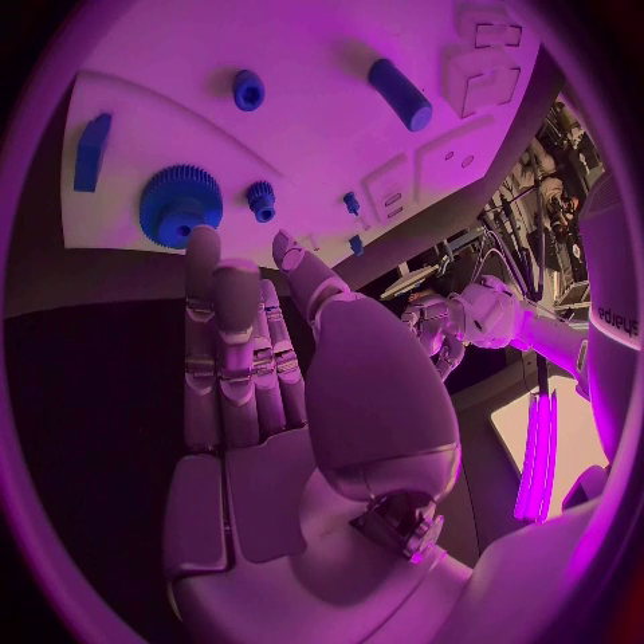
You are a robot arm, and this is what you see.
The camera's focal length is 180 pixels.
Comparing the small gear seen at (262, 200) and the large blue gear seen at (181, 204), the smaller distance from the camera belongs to the large blue gear.
